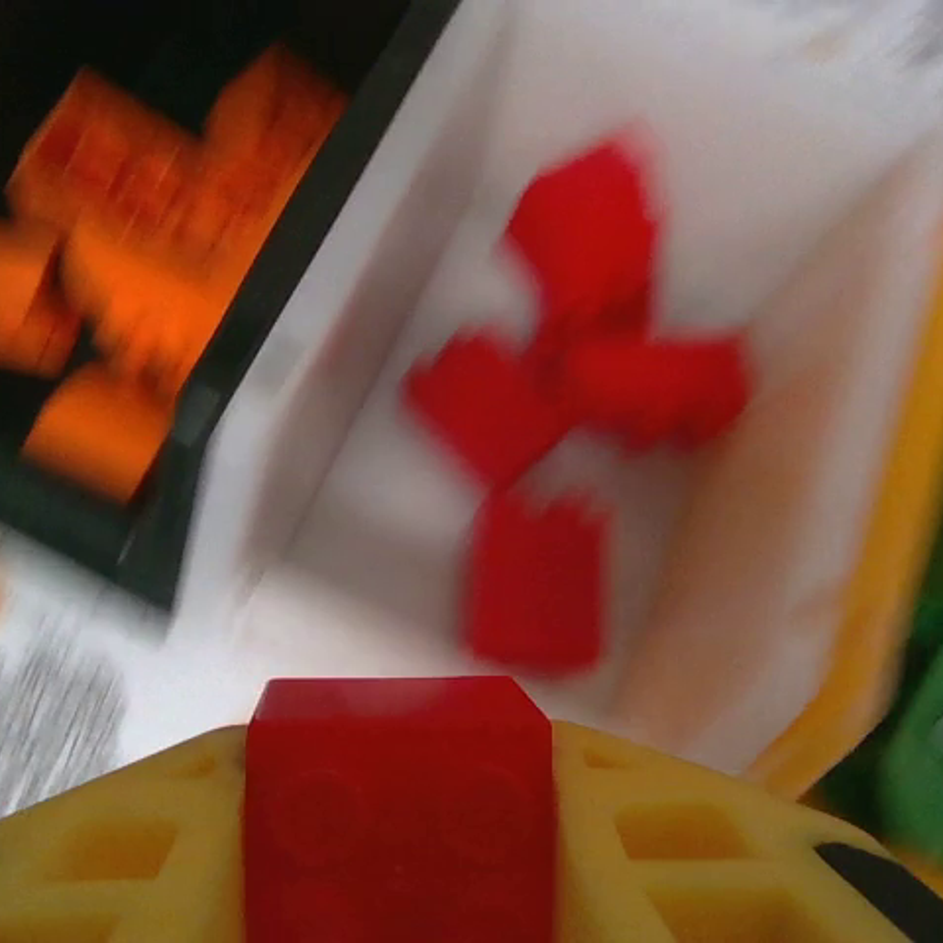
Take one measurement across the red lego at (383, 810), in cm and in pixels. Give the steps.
Real span ≈ 2.8 cm
Opposite edges: (244, 810), (556, 810)
Apparent span = 556 - 244 = 312 px
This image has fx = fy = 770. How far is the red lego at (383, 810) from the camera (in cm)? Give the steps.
Depth = focal length × real span / apparent span = 770 × 2.8 / 312 = 6.9 cm
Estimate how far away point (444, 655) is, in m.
0.17
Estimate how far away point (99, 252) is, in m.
0.20
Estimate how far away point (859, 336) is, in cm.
16.1
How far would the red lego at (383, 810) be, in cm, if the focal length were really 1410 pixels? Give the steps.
Depth = focal length × real span / apparent span = 1410 × 2.8 / 312 = 12.7 cm
